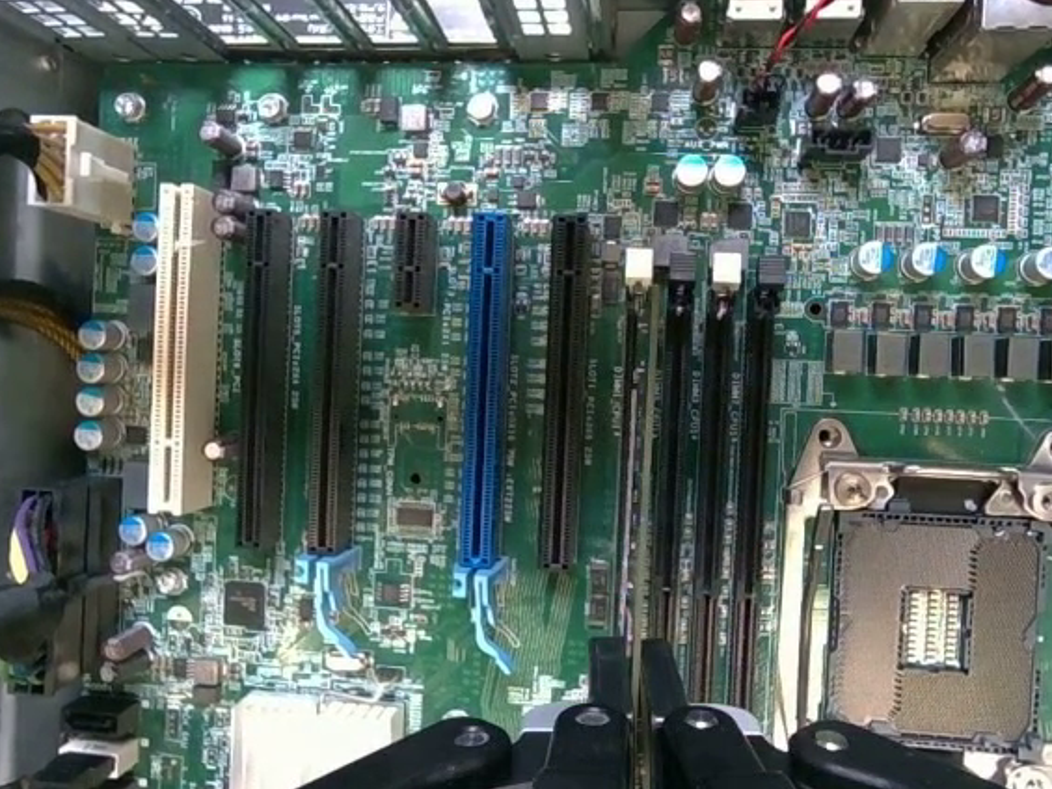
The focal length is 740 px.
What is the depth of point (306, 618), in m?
0.200
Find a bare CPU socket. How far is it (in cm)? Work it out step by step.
Location: (946, 601)
Edges: (832, 624), (1035, 637)
Size in pixels = sqrt((1035 - 832)^2 + (637 - 624)^2) = 203 px
Physical size: about 5.0 cm
Depth = focal length * physical size / size in pixels = 740 * 5.0 / 203 = 18.2 cm
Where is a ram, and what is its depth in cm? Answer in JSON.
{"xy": [630, 490], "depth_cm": 19.1}
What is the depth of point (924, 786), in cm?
8.3
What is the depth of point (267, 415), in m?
0.196
